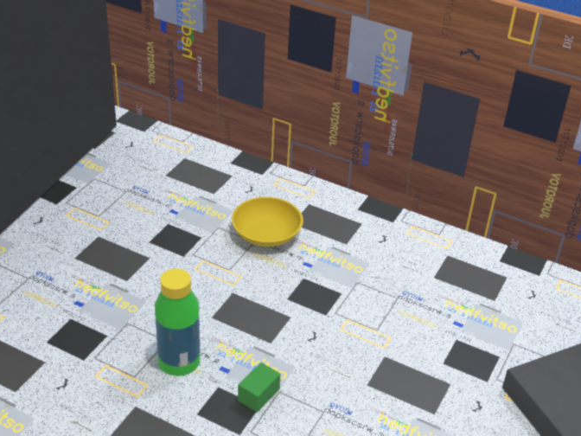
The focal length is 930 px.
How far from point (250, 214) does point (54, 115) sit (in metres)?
0.273

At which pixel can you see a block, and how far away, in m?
(258, 387), 0.938 m

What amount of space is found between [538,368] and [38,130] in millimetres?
647

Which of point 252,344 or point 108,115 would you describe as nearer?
point 252,344

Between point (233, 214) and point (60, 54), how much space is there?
28.6 centimetres

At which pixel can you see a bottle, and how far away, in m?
(177, 324), 0.927 m

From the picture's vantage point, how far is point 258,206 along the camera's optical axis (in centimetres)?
117.7

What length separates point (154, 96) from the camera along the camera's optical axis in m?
1.737

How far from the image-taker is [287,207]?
1172 millimetres

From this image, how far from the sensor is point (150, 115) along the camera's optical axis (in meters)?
1.771

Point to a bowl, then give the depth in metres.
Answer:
[267, 221], 1.171 metres

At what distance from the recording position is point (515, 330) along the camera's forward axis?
1.050 metres

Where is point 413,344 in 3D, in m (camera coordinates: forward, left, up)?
(1.026, -0.135, -0.139)

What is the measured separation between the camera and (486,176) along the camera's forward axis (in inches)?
58.23

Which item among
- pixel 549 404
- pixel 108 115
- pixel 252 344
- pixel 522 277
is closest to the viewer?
pixel 549 404

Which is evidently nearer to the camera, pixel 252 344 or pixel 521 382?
pixel 521 382

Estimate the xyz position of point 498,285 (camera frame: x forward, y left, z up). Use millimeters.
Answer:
(1105, -246, -80)

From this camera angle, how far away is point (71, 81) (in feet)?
3.864

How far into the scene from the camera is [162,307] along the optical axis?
0.923 meters

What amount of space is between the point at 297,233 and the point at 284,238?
22 mm
